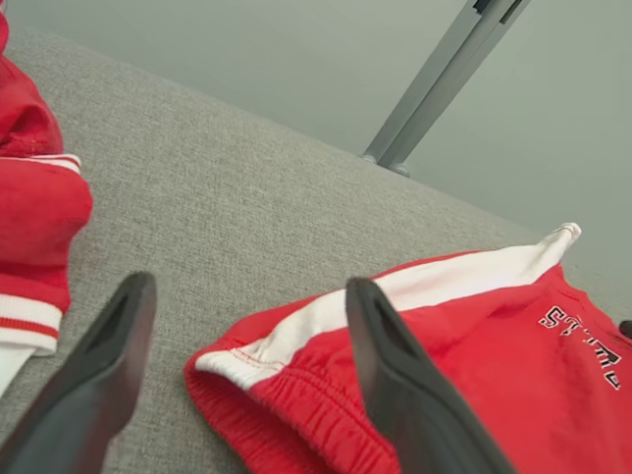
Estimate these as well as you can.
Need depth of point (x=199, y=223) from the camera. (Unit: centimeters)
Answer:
~20.8 cm
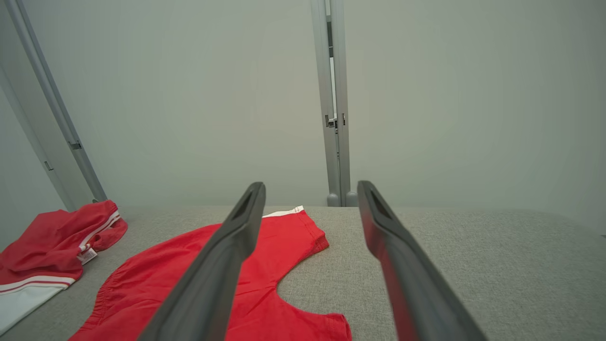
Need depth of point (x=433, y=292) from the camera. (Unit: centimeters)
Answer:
~5.9 cm
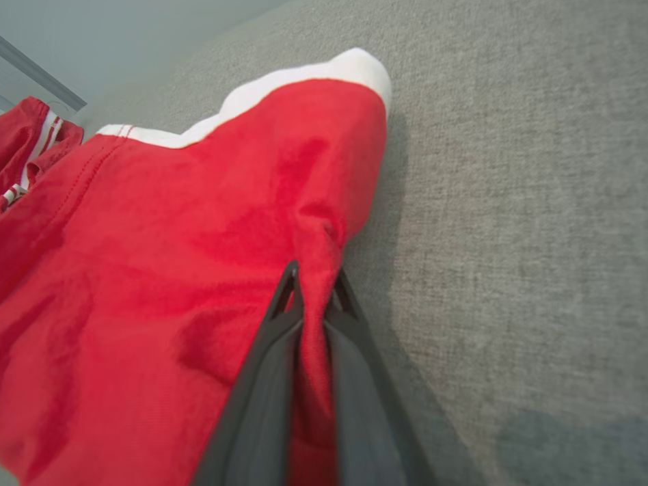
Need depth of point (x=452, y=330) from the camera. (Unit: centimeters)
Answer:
~9.8 cm
